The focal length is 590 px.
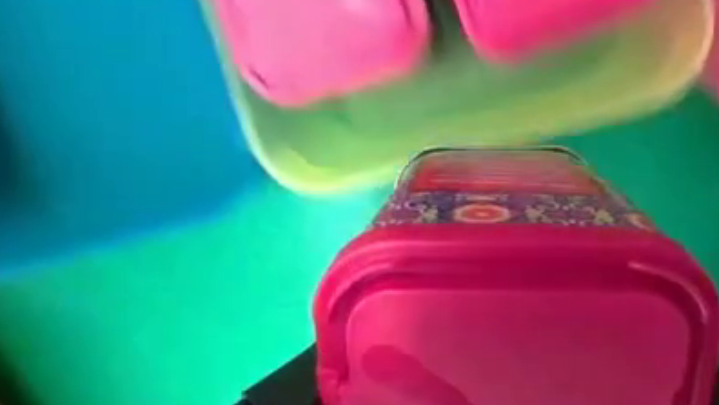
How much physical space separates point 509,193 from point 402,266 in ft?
0.090

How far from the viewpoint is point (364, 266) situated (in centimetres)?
6.5

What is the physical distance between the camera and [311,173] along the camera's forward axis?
0.544 feet

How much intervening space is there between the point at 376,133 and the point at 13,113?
16.8 cm

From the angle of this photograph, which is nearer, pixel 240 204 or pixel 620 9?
pixel 620 9

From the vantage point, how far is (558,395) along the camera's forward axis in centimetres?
6.3

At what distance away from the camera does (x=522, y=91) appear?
0.153 m

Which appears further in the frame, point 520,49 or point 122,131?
point 122,131

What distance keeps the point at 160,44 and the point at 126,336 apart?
127 millimetres

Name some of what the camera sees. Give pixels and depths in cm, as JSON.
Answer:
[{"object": "magenta-pink block", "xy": [512, 395], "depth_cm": 6.5}]

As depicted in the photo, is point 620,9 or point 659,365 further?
point 620,9

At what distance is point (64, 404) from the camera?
0.284 metres

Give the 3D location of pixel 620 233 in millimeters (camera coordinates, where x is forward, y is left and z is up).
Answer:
(63, -29, -3)

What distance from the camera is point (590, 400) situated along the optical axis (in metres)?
0.063

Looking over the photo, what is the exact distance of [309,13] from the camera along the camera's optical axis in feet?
0.470

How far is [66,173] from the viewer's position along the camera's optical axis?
253 mm

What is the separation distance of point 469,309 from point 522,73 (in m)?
0.104

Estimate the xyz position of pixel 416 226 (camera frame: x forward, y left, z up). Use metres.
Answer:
(0.069, -0.007, -0.003)
